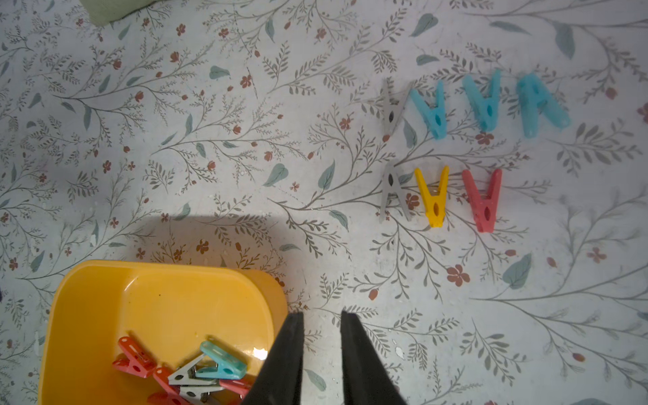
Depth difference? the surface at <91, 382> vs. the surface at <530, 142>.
roughly 3.9 cm
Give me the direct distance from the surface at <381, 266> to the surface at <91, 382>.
roughly 34.3 cm
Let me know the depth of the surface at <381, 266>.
roughly 22.9 cm
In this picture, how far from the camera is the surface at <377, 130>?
roughly 24.7 cm
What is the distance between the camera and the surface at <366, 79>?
roughly 25.7 cm
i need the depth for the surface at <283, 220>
roughly 25.8 cm
